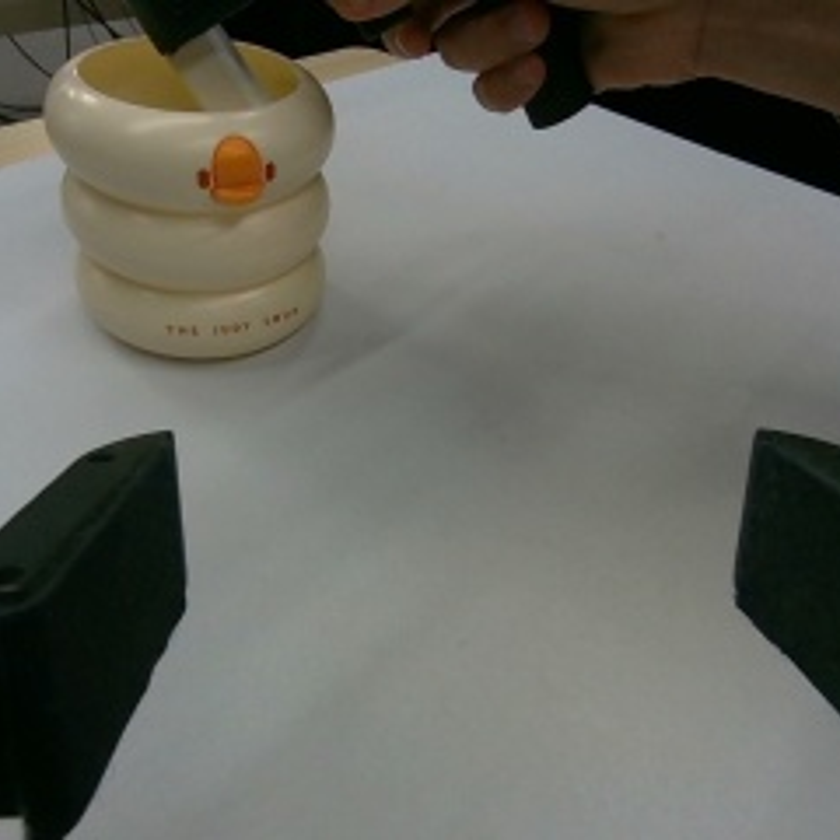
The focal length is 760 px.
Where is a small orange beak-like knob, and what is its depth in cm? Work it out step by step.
Location: (239, 173)
Endpoints: (215, 199), (257, 147)
Size in the image = √((257 − 215)² + (199 − 147)²) = 67 px
Real size ≈ 2.2 cm
Distance from the camera = focal length × real size / size in the image = 760 × 2.2 / 67 = 25.0 cm
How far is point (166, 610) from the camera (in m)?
0.094
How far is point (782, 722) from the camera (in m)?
0.220
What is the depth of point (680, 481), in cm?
29.1
